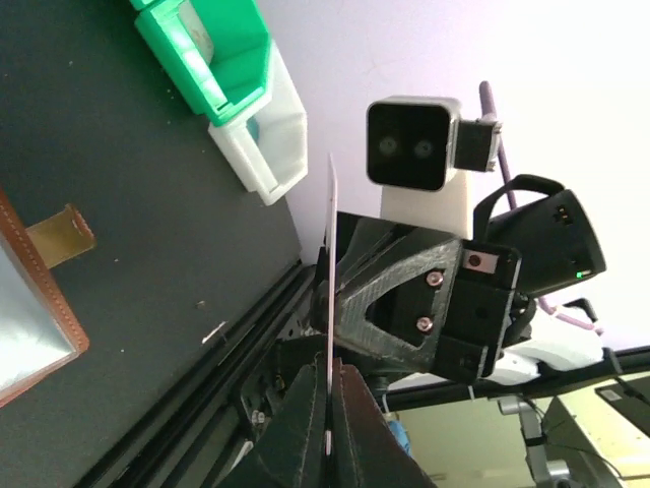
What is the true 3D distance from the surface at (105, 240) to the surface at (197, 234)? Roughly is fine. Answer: 11 centimetres
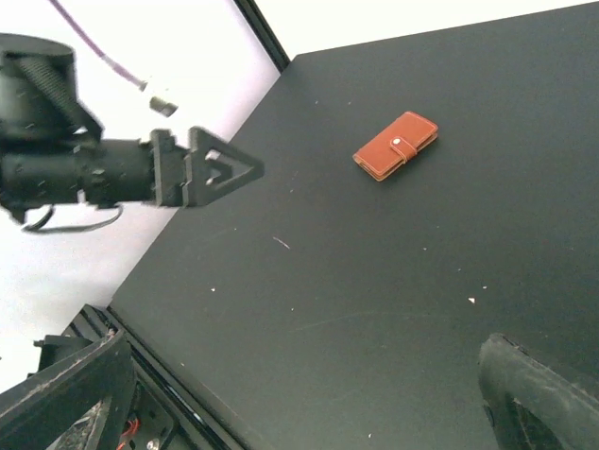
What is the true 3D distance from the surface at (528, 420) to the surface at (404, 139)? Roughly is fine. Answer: 47 centimetres
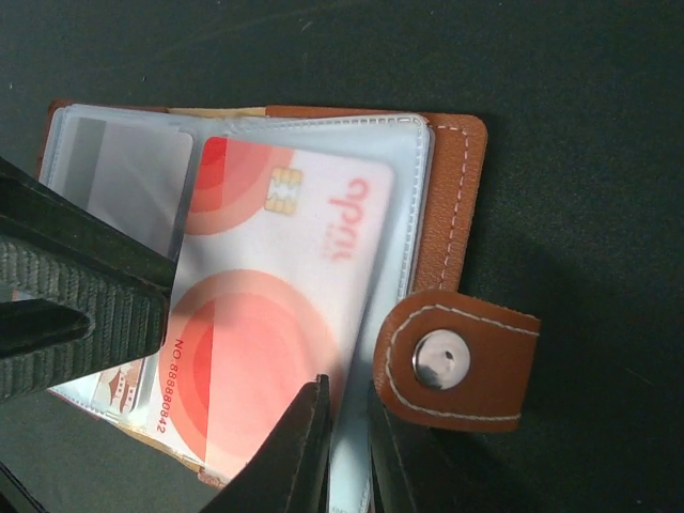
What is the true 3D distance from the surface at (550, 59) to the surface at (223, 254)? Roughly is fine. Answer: 9 centimetres
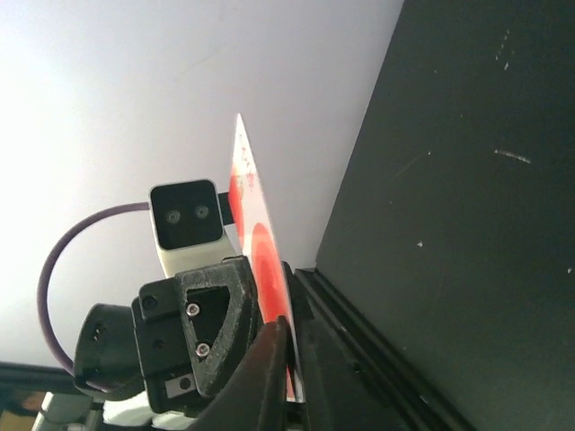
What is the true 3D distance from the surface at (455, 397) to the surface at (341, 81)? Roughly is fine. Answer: 54 centimetres
